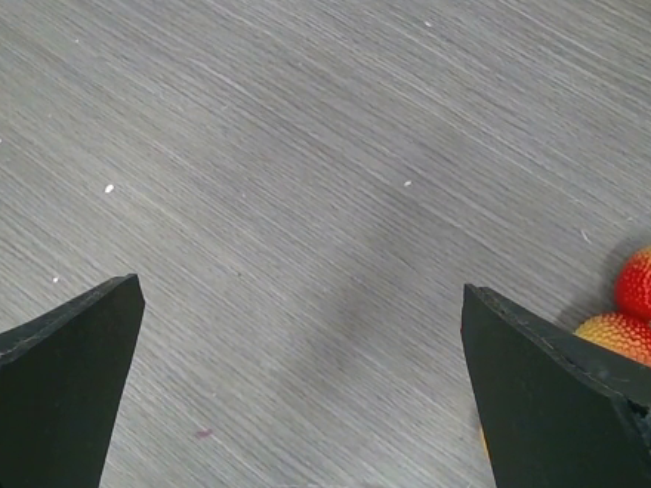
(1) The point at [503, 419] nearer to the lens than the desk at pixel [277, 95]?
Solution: yes
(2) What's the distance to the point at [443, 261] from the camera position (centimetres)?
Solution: 31 centimetres
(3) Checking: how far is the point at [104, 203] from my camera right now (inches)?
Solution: 13 inches
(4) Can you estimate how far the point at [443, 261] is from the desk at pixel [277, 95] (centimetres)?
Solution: 13 centimetres
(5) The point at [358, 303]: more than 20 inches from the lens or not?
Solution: no
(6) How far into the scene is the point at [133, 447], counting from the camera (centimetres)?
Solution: 32 centimetres
